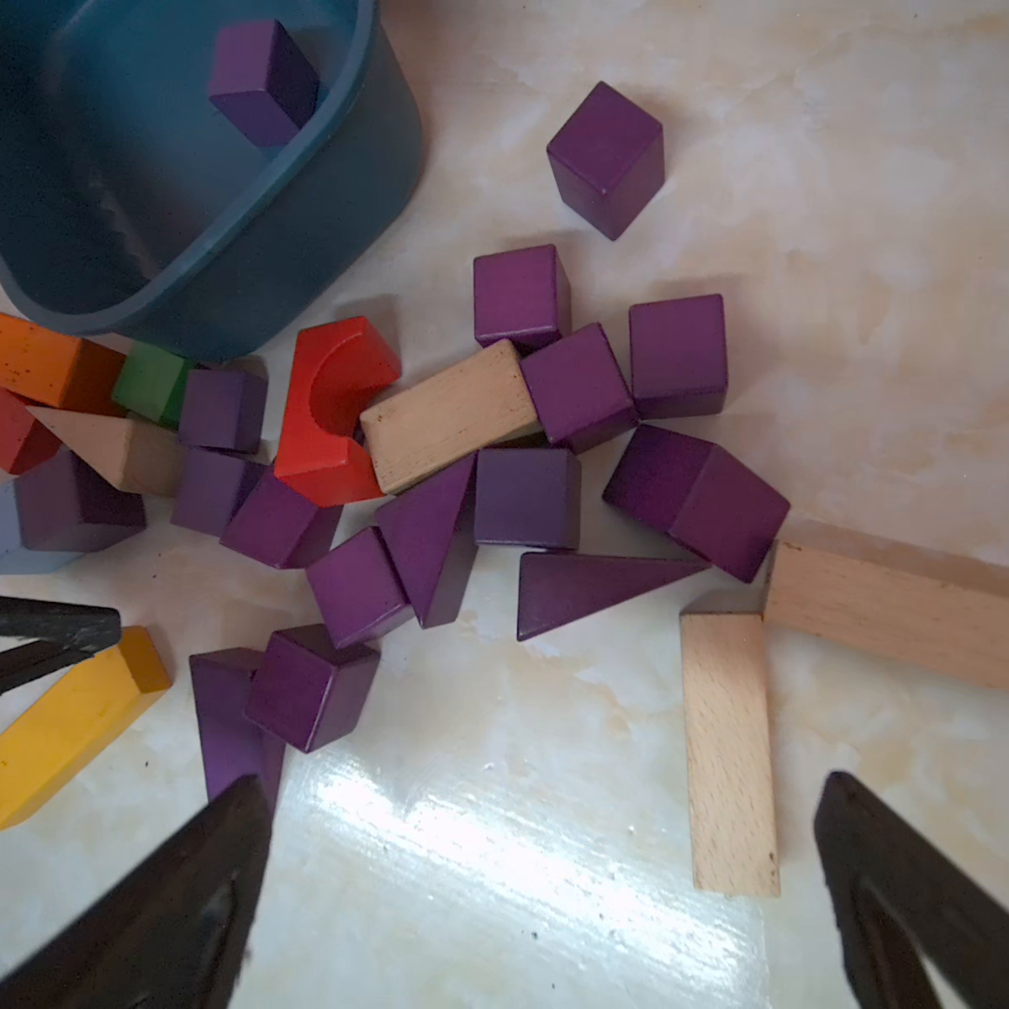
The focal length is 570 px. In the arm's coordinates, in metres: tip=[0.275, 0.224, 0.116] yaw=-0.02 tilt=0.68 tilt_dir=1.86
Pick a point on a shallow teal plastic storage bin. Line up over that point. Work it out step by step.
Shallow teal plastic storage bin: pixel (354, 191)
Where the gripper would land: (610, 703)
Offset right in the image ~ -0.085 m
Offset up in the image ~ 0.168 m
Image right, in the arm's axes = (cos(yaw), sin(yaw)) = (cos(-0.02), sin(-0.02)) = (1.000, -0.020)
Image up, in the arm's axes = (-sin(yaw), cos(yaw)) = (0.020, 1.000)
Move = offset right * image right + offset up * image up = -0.085 * (1.000, -0.020) + 0.168 * (0.020, 1.000) = (-0.082, 0.170) m
New position = tip + move = (0.275, 0.224) + (-0.082, 0.170) = (0.193, 0.394) m
Length of the move = sqrt((-0.082)**2 + 0.170**2) = 0.189 m
Already lined up (within 0.02 m)? 0.189 >= 0.02, so no
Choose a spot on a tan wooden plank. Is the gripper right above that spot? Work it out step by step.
Tan wooden plank: pixel (451, 414)
Where the gripper would land: (610, 703)
Offset right in the image ~ -0.048 m
Offset up in the image ~ 0.090 m
Image right, in the arm's axes = (cos(yaw), sin(yaw)) = (cos(-0.02), sin(-0.02)) = (1.000, -0.020)
Image up, in the arm's axes = (-sin(yaw), cos(yaw)) = (0.020, 1.000)
Move = offset right * image right + offset up * image up = -0.048 * (1.000, -0.020) + 0.090 * (0.020, 1.000) = (-0.046, 0.091) m
New position = tip + move = (0.275, 0.224) + (-0.046, 0.091) = (0.229, 0.315) m
Length of the move = sqrt((-0.046)**2 + 0.091**2) = 0.102 m
Lined up (within 0.02 m)? 0.102 >= 0.02, so no
